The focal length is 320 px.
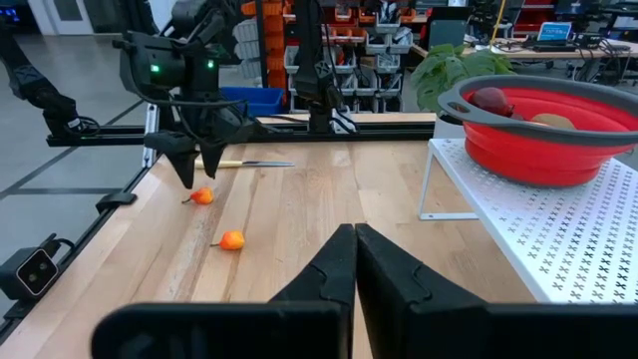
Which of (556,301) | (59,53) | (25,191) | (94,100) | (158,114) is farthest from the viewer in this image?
(59,53)

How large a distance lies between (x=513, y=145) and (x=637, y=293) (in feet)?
0.50

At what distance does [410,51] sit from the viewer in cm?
230.6

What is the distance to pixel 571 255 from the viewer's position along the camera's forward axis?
0.26m

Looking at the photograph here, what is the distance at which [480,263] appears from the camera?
0.44m

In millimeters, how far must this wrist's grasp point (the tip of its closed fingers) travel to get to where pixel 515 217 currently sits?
265

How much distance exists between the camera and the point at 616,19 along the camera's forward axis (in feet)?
11.71

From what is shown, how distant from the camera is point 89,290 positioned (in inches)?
15.65

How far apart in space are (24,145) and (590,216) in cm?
344.6

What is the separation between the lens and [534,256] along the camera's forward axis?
0.26 meters

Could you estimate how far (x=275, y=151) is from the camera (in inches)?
28.67

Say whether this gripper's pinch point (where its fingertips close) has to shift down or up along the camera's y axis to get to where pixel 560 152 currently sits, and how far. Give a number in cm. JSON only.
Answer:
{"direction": "up", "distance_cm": 4.6}

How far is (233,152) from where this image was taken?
0.72 metres

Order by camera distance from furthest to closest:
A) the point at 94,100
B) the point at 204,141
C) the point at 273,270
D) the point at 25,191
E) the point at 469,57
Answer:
the point at 94,100 > the point at 25,191 > the point at 469,57 > the point at 204,141 > the point at 273,270

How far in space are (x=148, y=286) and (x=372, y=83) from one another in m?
2.19

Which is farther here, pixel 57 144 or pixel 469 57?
pixel 57 144

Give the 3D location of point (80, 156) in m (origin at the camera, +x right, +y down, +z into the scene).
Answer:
(-1.799, -0.187, 2.389)

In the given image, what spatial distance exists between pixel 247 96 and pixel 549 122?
2194 mm

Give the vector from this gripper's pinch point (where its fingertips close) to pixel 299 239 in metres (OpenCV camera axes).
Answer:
(-0.041, 0.069, 0.371)

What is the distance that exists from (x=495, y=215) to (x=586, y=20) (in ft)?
11.46

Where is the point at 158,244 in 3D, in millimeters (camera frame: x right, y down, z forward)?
(-237, 94, 468)

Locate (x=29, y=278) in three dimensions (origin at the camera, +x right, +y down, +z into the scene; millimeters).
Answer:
(-342, 115, 374)

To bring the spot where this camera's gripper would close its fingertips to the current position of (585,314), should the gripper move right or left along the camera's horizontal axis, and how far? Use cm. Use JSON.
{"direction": "right", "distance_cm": 1.8}

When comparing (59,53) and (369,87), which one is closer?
(369,87)

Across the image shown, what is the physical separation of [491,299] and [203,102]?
1.525 feet

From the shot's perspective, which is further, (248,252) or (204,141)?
(204,141)

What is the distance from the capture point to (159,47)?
41.1 centimetres
